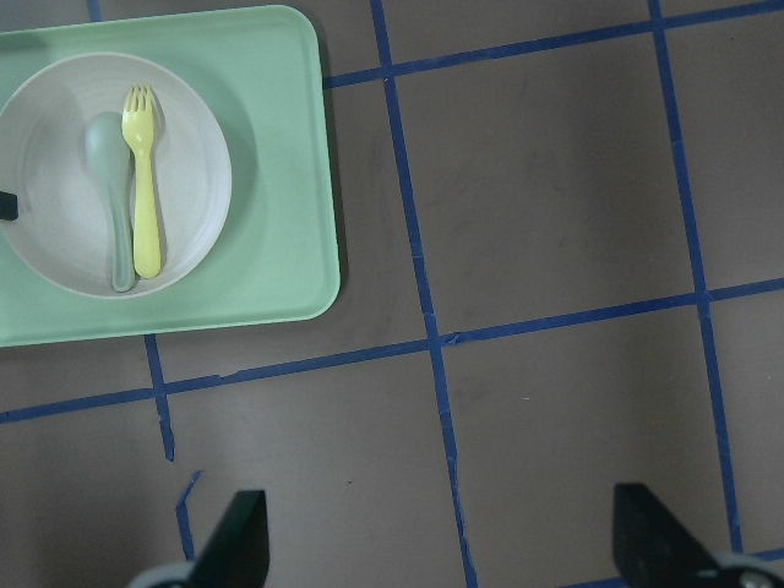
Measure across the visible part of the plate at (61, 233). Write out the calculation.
True size: about 20.2 cm
Edge pixels: (115, 53), (115, 297)
Size in pixels = 297 - 53 = 244 px
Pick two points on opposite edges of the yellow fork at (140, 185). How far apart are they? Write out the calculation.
True size: about 16.3 cm
Edge pixels: (136, 86), (145, 277)
Size in pixels = sqrt((145 - 136)^2 + (277 - 86)^2) = 191 px
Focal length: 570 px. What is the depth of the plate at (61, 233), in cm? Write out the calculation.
Depth = focal length * true size / size in pixels = 570 * 20.2 / 244 = 47.2 cm
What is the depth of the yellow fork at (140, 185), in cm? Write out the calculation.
Depth = focal length * true size / size in pixels = 570 * 16.3 / 191 = 48.6 cm
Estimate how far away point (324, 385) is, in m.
0.496
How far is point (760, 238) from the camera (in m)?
0.493
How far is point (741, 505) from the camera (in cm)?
50.2
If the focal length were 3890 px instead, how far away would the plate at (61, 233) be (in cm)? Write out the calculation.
Depth = focal length * true size / size in pixels = 3890 * 20.2 / 244 = 322.0 cm
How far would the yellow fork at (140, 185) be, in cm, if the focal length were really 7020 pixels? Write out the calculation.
Depth = focal length * true size / size in pixels = 7020 * 16.3 / 191 = 599.1 cm
